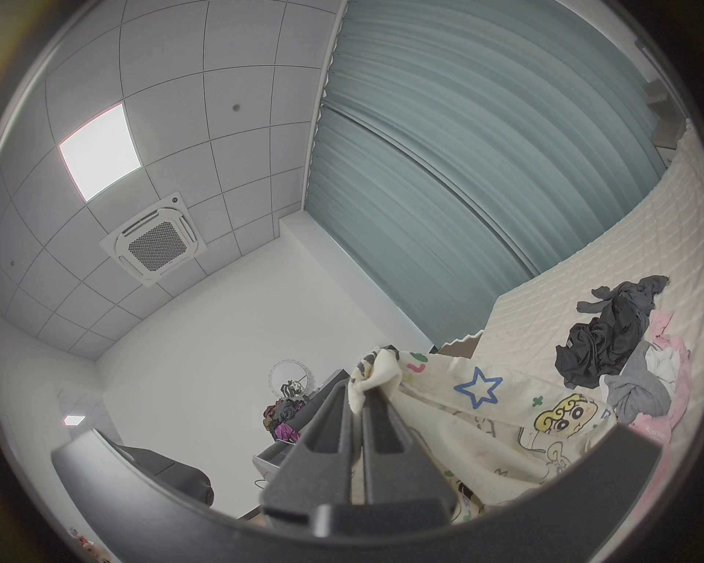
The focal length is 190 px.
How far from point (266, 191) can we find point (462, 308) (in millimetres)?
2661

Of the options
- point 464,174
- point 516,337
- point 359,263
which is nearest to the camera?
point 516,337

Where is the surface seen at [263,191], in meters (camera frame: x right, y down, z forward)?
(-1.100, -1.124, 2.105)

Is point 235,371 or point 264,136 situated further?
point 235,371

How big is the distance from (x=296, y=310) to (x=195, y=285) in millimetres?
1580

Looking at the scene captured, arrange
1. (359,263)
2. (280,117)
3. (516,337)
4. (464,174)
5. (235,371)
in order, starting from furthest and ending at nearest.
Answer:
(359,263) → (235,371) → (280,117) → (464,174) → (516,337)

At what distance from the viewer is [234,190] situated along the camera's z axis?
176.9 centimetres

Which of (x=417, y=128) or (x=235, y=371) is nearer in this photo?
(x=417, y=128)

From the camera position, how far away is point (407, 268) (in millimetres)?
2064

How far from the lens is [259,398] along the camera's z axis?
1897 mm

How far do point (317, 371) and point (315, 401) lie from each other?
483mm

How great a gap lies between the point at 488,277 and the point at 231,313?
294.7cm

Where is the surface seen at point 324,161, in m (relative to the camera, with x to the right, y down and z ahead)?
(-0.326, -1.449, 2.031)

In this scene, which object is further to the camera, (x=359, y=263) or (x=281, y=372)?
(x=359, y=263)

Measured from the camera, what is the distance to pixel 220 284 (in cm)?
238.1

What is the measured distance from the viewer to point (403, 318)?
97.69 inches

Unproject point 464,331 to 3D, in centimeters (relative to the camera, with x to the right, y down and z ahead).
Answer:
(128.4, 56.3, 192.5)

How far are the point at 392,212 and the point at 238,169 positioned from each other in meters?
1.66

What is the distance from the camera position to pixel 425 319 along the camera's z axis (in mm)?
2284

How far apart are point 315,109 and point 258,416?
11.606ft

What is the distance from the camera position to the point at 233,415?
5.647 ft

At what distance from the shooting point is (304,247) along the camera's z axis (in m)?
2.61

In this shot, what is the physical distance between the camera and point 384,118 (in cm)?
127.4
